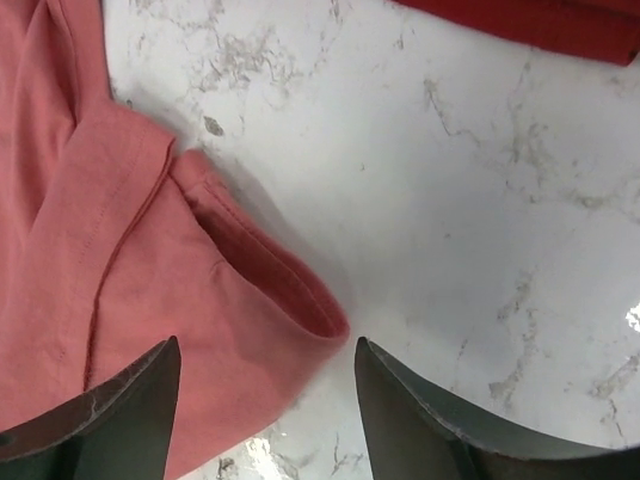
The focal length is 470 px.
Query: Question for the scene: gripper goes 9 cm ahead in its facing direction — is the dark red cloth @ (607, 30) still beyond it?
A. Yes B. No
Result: B. No
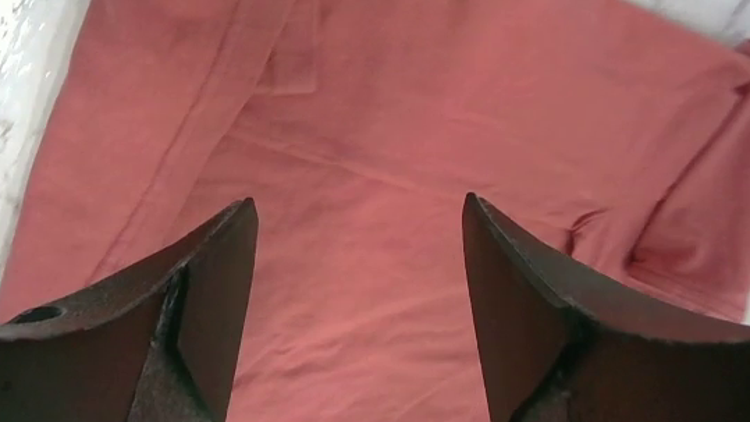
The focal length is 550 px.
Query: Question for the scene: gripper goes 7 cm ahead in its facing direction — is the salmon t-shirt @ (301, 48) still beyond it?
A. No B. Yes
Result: B. Yes
